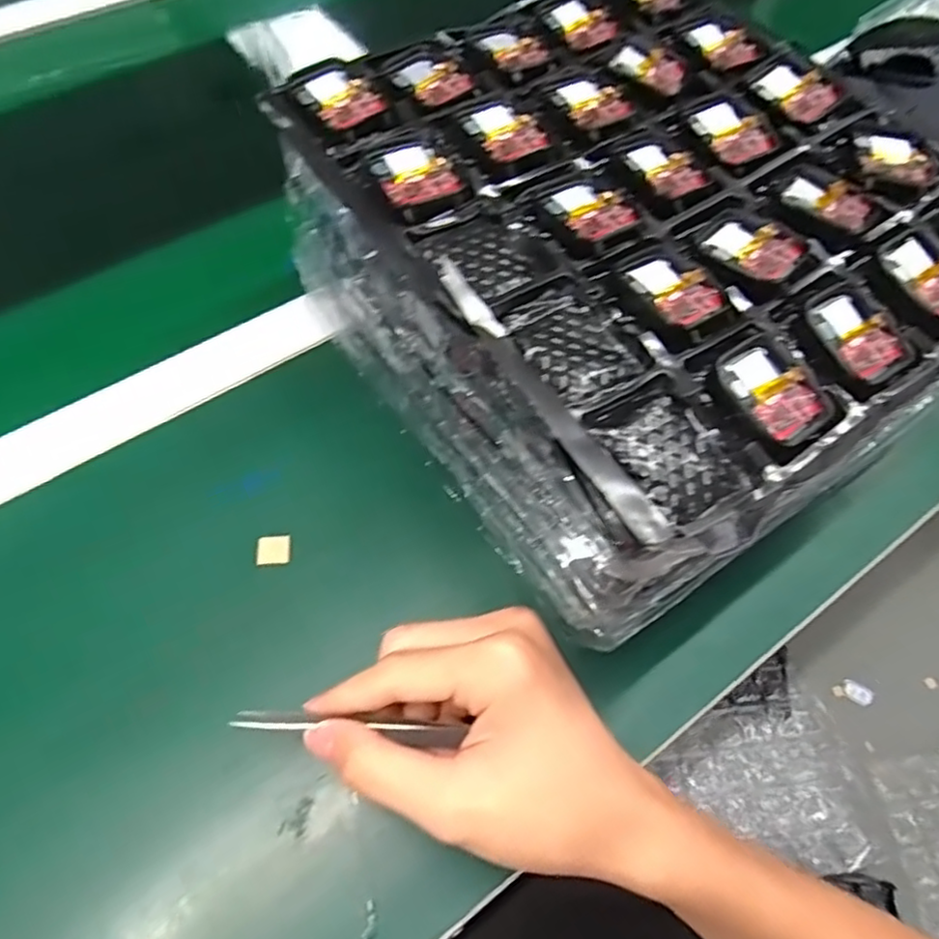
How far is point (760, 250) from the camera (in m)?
0.281
